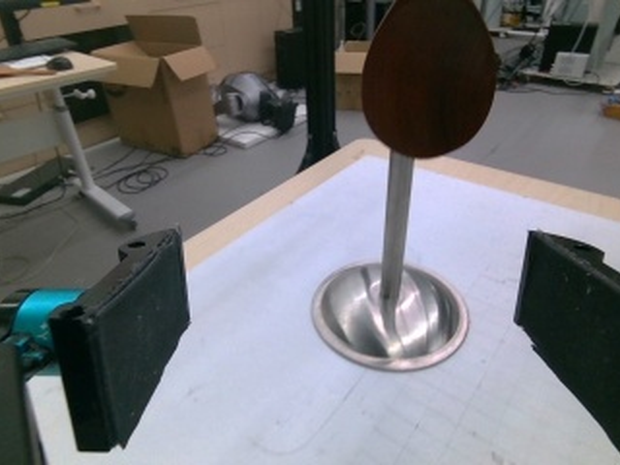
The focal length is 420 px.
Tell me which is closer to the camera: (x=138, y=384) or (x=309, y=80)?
(x=138, y=384)

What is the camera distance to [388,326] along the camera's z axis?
0.39 metres

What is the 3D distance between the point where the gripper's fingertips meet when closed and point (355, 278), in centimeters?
33.4

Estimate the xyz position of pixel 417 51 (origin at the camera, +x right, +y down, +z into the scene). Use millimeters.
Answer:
(57, -97, 224)

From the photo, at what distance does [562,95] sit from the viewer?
3.00m

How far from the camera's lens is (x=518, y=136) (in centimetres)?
242.0

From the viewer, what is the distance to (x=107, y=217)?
5.847 ft

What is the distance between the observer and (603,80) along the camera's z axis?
307.7 cm

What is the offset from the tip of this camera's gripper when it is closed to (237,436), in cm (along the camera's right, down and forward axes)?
(-6.3, 14.4, 19.6)

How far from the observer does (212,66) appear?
2156 millimetres

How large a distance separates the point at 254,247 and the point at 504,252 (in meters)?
0.29

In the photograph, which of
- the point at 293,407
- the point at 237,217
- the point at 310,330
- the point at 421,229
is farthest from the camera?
the point at 237,217

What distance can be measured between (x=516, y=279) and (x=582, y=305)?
0.40 meters

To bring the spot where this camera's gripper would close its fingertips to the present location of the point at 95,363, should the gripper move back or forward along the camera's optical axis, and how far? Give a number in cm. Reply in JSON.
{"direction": "back", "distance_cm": 5.3}

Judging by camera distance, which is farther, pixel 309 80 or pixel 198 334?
pixel 309 80

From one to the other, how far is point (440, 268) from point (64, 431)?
376 mm

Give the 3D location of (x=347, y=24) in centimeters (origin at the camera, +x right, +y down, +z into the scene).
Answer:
(32.6, -180.1, 362.2)

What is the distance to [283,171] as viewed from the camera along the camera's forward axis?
209.6 centimetres

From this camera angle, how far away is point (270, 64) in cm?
331.7

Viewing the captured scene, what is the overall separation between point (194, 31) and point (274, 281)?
2087mm

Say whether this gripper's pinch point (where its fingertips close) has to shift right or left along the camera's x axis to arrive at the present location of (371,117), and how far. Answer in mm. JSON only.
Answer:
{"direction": "right", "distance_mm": 26}

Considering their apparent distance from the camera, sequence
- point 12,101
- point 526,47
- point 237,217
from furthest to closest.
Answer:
point 526,47, point 12,101, point 237,217

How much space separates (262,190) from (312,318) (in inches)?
62.11

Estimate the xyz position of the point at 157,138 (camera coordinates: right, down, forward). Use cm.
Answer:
(-82.7, -51.1, 228.2)

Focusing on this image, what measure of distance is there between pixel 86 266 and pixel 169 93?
976 mm

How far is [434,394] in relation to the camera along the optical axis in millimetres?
332
